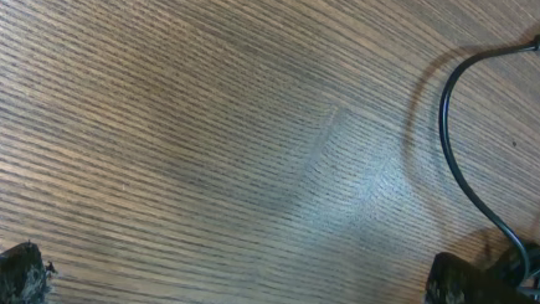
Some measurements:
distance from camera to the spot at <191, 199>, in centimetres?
14.8 cm

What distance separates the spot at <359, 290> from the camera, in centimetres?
20.0 cm

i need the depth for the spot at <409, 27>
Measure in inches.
6.7 in

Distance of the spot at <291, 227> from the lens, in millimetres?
172 mm

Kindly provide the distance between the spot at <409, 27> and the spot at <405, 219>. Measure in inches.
3.5 in

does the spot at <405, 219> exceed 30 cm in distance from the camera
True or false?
false

